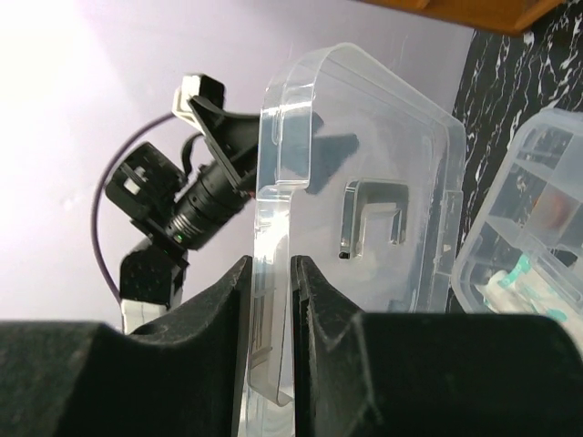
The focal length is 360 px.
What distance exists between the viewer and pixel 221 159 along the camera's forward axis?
30.0 centimetres

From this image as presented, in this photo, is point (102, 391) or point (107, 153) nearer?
point (102, 391)

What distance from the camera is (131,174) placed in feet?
1.18

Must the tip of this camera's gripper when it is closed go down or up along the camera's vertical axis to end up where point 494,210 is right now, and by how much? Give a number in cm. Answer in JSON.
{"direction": "up", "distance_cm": 2.6}

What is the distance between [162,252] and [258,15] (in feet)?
1.68

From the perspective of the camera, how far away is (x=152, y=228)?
1.240ft

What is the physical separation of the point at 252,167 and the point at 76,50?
59.1 centimetres

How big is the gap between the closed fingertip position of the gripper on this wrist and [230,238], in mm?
626

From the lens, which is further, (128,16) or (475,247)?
(128,16)

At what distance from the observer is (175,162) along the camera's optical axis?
0.72 metres

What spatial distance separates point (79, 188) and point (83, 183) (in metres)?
0.01

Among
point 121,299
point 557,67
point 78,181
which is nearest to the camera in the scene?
point 121,299

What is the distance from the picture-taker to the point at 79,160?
71.1 centimetres

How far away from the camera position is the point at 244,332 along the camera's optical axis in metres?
0.11

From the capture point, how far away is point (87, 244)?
0.75m

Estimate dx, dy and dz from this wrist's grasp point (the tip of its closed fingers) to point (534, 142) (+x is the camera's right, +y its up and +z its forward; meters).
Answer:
(0.171, 0.070, 0.090)

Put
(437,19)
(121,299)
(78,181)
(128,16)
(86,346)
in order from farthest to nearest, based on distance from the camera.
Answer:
(78,181)
(128,16)
(437,19)
(121,299)
(86,346)

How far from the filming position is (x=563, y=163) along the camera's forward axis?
209 millimetres

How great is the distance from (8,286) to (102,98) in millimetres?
465

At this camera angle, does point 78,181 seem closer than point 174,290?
No

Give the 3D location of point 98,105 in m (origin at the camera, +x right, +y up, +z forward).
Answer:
(-0.375, 0.226, 0.688)

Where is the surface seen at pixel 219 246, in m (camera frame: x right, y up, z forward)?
(-0.154, -0.052, 0.765)

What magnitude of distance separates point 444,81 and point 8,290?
101.3 centimetres

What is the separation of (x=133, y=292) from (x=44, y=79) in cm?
54.4

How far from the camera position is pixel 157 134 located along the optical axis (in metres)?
0.71

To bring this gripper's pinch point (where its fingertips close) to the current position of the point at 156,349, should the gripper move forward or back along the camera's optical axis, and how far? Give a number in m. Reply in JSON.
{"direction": "back", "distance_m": 0.106}

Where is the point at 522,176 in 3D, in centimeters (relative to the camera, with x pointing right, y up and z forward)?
(16.0, 3.2, 24.6)
